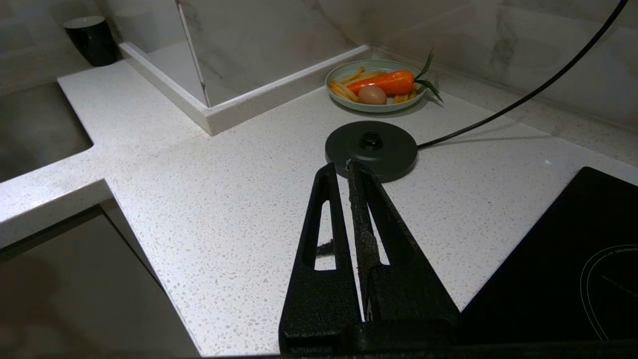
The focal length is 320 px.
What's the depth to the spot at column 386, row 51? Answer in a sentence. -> Relative to the camera, the spot at column 386, row 51 sits at a depth of 68.3 cm.
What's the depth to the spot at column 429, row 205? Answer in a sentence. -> Relative to the camera, the spot at column 429, row 205 sits at a depth of 41.5 cm.
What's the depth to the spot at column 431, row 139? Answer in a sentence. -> Relative to the camera, the spot at column 431, row 139 sits at a depth of 51.3 cm.
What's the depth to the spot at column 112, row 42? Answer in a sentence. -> Relative to the camera, the spot at column 112, row 42 sits at a depth of 78.2 cm.
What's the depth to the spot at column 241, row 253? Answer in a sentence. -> Relative to the camera, the spot at column 241, row 253 sits at a depth of 38.0 cm.
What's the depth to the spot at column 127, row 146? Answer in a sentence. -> Relative to the camera, the spot at column 127, row 146 sits at a depth of 54.6 cm.
